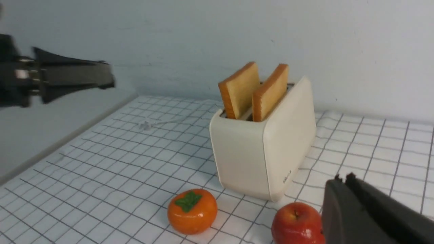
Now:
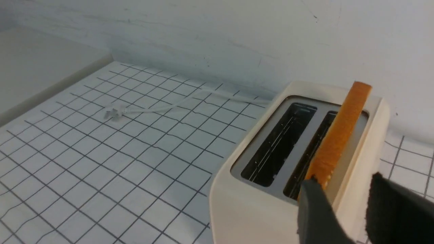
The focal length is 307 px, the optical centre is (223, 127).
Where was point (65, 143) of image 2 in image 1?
[114, 147]
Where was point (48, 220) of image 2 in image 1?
[111, 186]
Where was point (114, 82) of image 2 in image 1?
[142, 108]
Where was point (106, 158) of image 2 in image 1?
[144, 151]
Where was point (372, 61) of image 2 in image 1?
[311, 65]
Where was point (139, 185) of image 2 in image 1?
[168, 161]
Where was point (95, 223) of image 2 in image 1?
[142, 183]
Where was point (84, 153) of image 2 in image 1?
[129, 150]
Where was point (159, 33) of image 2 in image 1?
[174, 68]
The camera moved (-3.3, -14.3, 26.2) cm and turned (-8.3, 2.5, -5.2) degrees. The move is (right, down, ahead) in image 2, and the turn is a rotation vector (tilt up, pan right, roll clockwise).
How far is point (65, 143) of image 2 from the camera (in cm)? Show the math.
Same point in image 1: (114, 147)
Lens distortion: small
Without the rotation = (114, 147) rotated by (8.3, -2.5, 5.2) degrees = (99, 92)
Shift in y = 92 - 143 = -51 px
Pixels from centre = 92 - 127 = -35 px
Depth = (focal length · move down - pixels from centre · move ahead) / shift = (307 · (-14.3) - (-35) · 26.2) / (-51) = (-4390.1 - (-917)) / (-51) = -3473.1 / (-51) = 68.1 cm
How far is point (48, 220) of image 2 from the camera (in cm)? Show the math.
Same point in image 1: (111, 186)
Lens distortion: small
Without the rotation = (111, 186) rotated by (8.3, -2.5, 5.2) degrees = (94, 131)
Shift in y = 131 - 220 = -89 px
Pixels from centre = 131 - 127 = 4 px
Depth = (focal length · move down - pixels from centre · move ahead) / shift = (307 · (-14.3) - 4 · 26.2) / (-89) = (-4390.1 - 104.8) / (-89) = -4494.9 / (-89) = 50.5 cm
